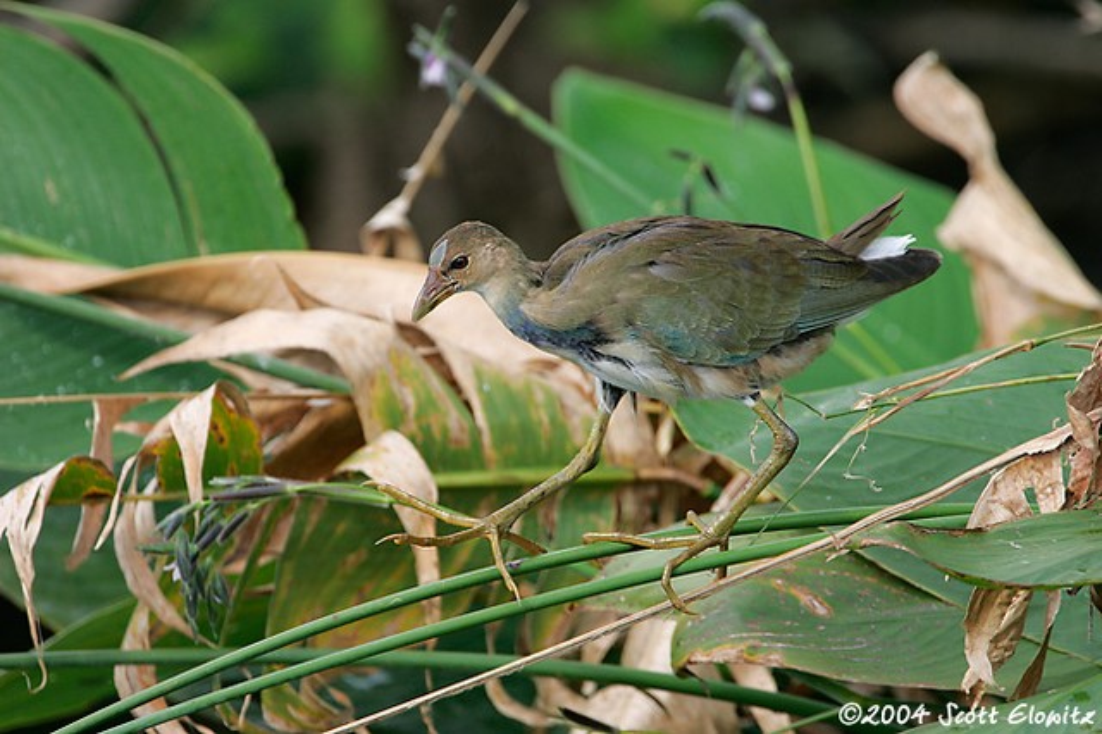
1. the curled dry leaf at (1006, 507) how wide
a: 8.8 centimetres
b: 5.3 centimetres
b: 5.3 centimetres
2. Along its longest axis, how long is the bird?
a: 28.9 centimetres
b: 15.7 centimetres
a: 28.9 centimetres
